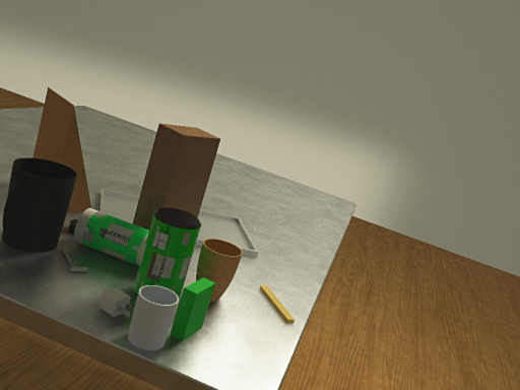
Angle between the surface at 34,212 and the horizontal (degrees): 87 deg
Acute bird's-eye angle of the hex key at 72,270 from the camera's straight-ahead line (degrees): 37 deg
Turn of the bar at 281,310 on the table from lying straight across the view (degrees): 66 deg
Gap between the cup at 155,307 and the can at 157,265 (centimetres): 6.4 centimeters
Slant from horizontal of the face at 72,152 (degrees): 90 deg
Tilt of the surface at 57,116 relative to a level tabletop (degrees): 90 deg
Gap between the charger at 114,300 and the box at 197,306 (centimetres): 4.9 centimeters
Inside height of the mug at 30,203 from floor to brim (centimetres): 11.1 centimeters
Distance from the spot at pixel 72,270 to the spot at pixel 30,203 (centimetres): 10.9 centimeters
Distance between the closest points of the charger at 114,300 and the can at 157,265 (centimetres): 4.1 centimeters
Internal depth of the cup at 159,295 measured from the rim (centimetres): 5.4 centimeters
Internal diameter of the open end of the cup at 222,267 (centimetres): 5.6 centimeters
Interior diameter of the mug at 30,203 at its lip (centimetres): 8.5 centimeters
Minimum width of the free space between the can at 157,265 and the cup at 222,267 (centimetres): 2.3 centimeters
